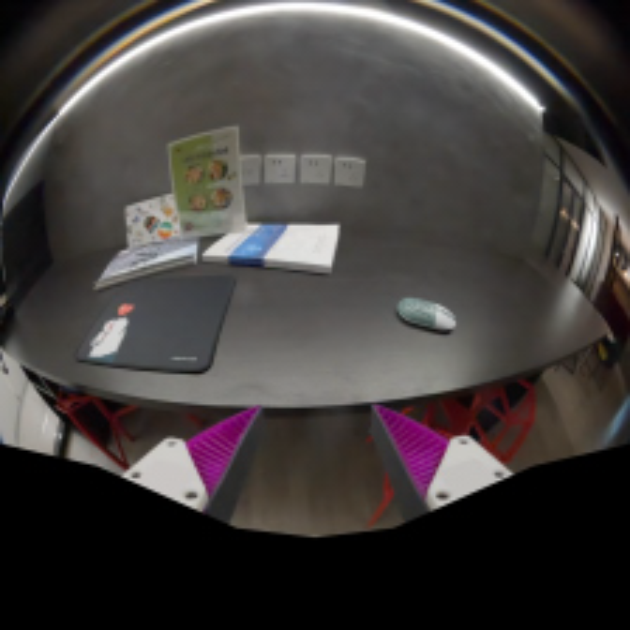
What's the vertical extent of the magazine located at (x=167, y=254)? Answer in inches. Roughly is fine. 1
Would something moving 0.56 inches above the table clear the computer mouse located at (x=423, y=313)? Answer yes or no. no
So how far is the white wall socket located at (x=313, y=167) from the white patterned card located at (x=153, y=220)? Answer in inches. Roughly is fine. 21
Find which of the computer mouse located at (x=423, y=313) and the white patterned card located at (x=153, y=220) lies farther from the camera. white patterned card
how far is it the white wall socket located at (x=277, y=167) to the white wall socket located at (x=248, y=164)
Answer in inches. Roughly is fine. 3
